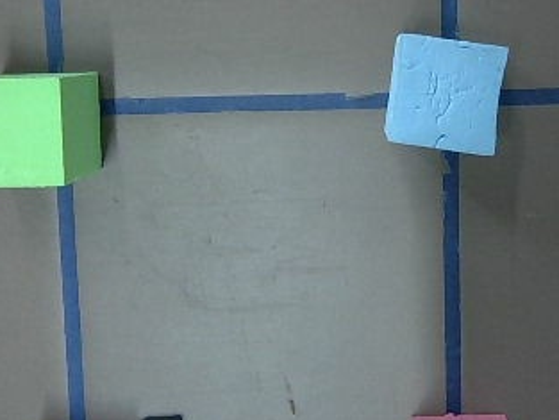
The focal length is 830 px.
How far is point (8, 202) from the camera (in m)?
0.52
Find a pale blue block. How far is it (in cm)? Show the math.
Location: (445, 79)
Edges: (438, 147), (453, 39)
Apparent size = √((453 − 438)² + (147 − 39)²) = 109 px
Physical size ≈ 5.9 cm
Depth = focal length × physical size ÷ apparent size = 830 × 5.9 ÷ 109 = 44.9 cm
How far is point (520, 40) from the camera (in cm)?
50.1
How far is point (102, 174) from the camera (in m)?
0.51
